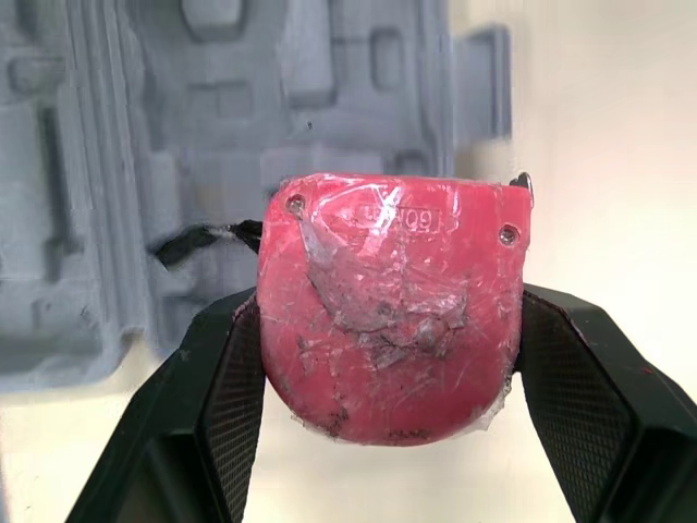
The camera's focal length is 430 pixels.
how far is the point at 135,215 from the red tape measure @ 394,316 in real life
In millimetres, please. 121 mm
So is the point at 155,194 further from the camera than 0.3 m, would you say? no
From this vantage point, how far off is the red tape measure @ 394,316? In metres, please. 0.081 m
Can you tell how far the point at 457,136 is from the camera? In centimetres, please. 16.6 cm
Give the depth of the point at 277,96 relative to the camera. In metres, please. 0.156 m
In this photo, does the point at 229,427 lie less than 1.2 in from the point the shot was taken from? no
